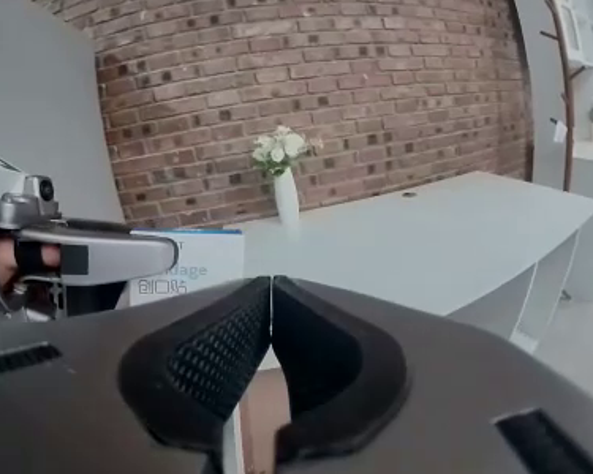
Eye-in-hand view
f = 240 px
- Check which of the box at (184, 269) and the surface at (494, 131) is farther from the camera.
- The surface at (494, 131).
- does the surface at (92, 299) exceed 250 millimetres in distance from the camera
Return a boolean.
- False
- Work out which of the surface at (362, 81) and the surface at (133, 98) is closer to the camera.
- The surface at (133, 98).
- what depth is the surface at (429, 0) at
Roughly is fine.
- 640 millimetres.
- Distance from the surface at (429, 0) to the surface at (92, 299)? Roughly is fine.
- 1363 millimetres.
- What is the depth value of the surface at (405, 59)? Roughly is fine.
- 737 millimetres.
- How far are the surface at (494, 131) and the box at (184, 269) from each other? Roughly is fine.
- 1455 millimetres.
